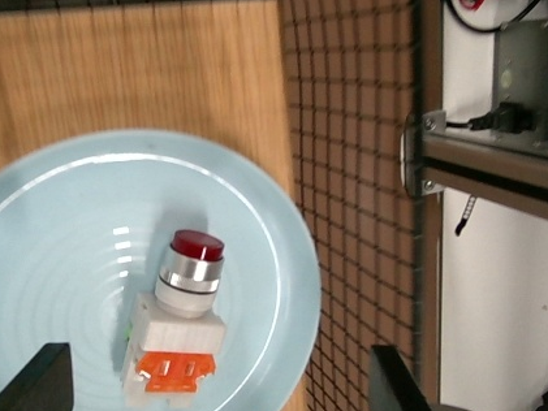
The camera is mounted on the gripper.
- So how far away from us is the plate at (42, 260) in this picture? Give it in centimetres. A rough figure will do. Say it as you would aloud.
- Twenty-two centimetres.
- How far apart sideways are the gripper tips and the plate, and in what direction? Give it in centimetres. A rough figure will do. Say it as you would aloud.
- Eight centimetres to the left.
